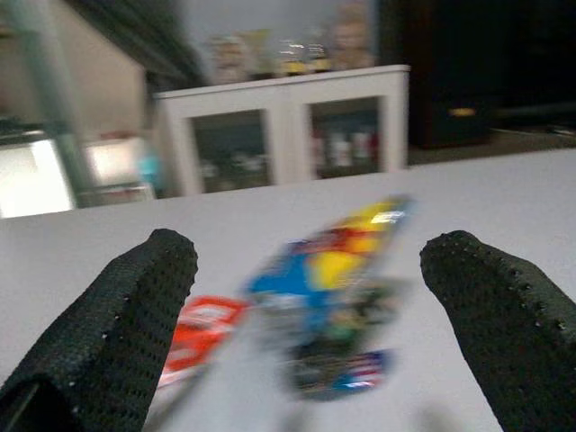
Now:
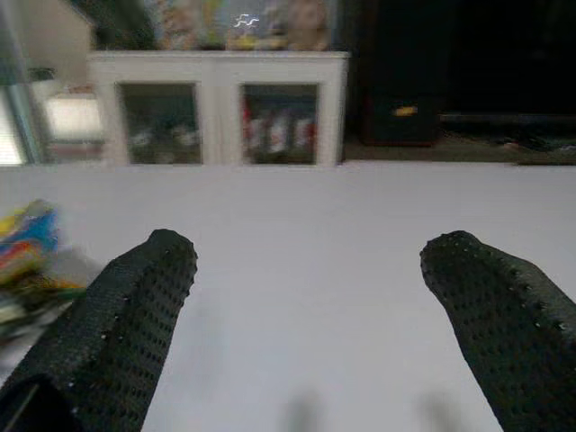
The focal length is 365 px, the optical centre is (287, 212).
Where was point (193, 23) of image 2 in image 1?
[243, 56]
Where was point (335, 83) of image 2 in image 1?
[395, 94]
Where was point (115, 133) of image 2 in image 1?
[186, 166]
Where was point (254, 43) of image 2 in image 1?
[301, 69]
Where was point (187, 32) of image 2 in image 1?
[237, 65]
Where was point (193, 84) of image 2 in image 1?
[261, 111]
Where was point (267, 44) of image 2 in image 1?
[314, 68]
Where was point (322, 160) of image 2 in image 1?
[388, 169]
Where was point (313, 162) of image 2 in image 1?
[378, 172]
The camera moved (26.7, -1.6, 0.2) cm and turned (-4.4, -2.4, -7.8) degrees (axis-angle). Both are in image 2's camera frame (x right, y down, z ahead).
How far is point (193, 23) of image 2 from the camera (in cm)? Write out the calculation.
Match in image 1: (243, 56)
Lens distortion: small
With the camera's turn undone = (243, 56) rotated by (4.4, 2.4, 7.8) degrees = (281, 19)
Parallax in x = 281 - 193 = 88 px
Pixels from centre = 281 - 287 = -6 px
Depth = (focal length × move right - pixels from centre × move ahead) / parallax = (365 × 26.7 - (-6) × 0.2) / 88 = (9745.5 - (-1.2)) / 88 = 9746.7 / 88 = 110.8 cm
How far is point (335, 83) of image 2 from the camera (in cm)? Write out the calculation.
Match in image 1: (395, 94)
Lens distortion: small
With the camera's turn undone = (395, 94) rotated by (4.4, 2.4, 7.8) degrees = (433, 78)
Parallax in x = 433 - 335 = 98 px
Pixels from centre = 433 - 287 = 146 px
Depth = (focal length × move right - pixels from centre × move ahead) / parallax = (365 × 26.7 - 146 × 0.2) / 98 = (9745.5 - 29.2) / 98 = 9716.3 / 98 = 99.1 cm
